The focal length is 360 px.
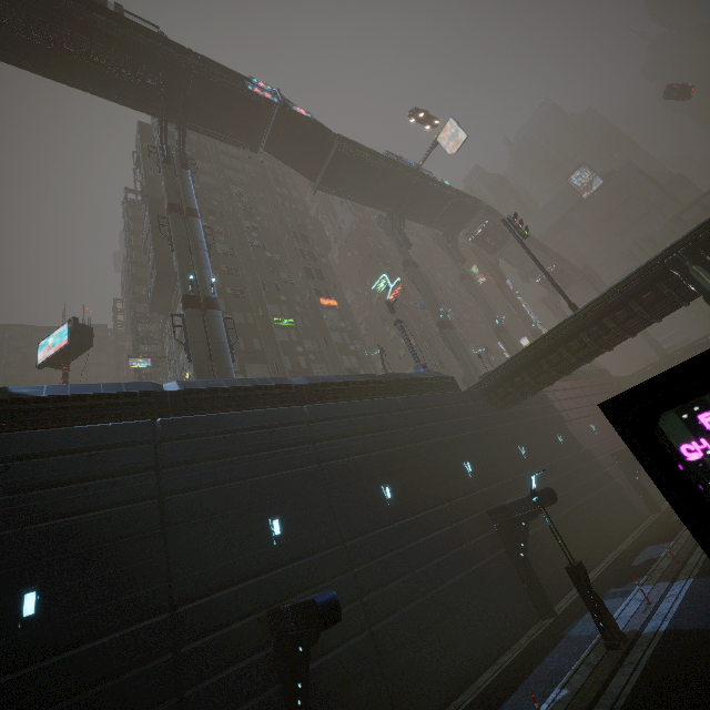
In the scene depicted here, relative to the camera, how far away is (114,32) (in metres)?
24.9

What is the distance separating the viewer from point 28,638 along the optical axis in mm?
8570

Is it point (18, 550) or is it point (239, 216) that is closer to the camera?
point (18, 550)

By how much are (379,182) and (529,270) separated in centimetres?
3042

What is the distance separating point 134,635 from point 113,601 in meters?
1.06

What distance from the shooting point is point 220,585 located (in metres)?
11.1

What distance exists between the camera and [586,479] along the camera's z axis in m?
25.7

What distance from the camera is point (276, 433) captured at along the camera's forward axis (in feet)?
48.8

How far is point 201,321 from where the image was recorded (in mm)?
21484

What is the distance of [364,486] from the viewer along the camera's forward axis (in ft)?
51.9

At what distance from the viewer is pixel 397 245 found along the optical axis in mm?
42031

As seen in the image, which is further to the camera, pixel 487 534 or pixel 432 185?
pixel 432 185

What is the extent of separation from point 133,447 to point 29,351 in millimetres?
75161

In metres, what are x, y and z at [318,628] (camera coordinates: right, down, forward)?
(-0.89, 6.73, 8.73)

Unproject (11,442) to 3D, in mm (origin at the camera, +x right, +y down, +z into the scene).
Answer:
(-9997, 2536, 10336)

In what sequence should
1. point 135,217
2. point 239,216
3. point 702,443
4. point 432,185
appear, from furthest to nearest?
point 135,217 > point 432,185 > point 239,216 > point 702,443

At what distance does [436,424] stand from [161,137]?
3145 cm

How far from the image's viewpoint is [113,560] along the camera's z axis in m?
10.2

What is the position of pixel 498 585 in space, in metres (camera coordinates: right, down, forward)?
(6.66, 10.68, 16.47)

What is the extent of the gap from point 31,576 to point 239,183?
42.6 meters

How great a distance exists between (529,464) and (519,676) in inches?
507

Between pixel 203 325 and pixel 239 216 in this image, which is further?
pixel 239 216

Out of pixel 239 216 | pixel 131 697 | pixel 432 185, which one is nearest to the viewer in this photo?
pixel 131 697
